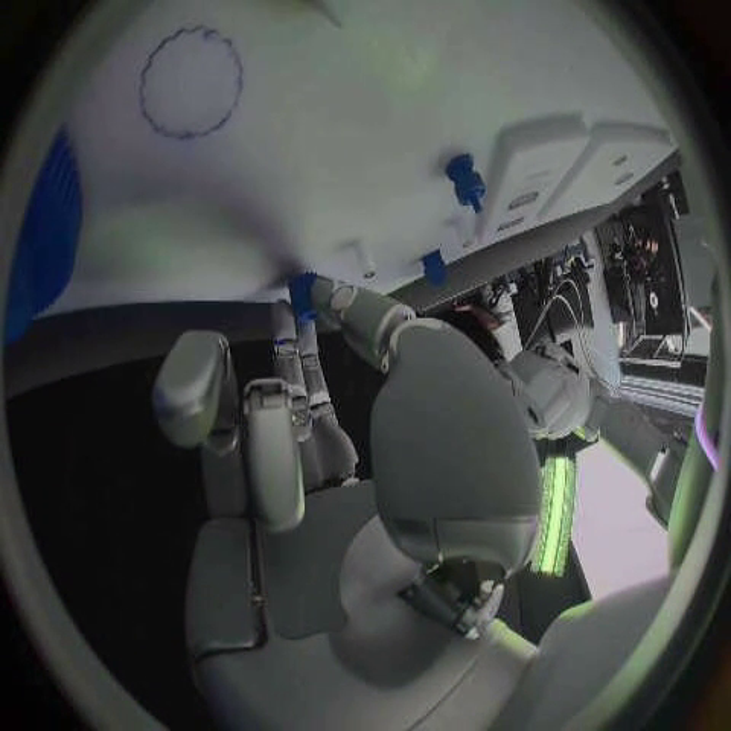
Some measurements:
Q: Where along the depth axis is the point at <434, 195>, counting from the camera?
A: From the look of it, the point at <434, 195> is 9.3 centimeters from the camera.
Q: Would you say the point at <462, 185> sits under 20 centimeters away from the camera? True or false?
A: True.
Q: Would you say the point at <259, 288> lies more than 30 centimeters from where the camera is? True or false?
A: False.
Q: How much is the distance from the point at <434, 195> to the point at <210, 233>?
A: The 3D distance between the point at <434, 195> and the point at <210, 233> comes to 10.8 centimeters.
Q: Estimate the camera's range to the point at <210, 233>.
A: From the look of it, the point at <210, 233> is 6.0 centimeters from the camera.
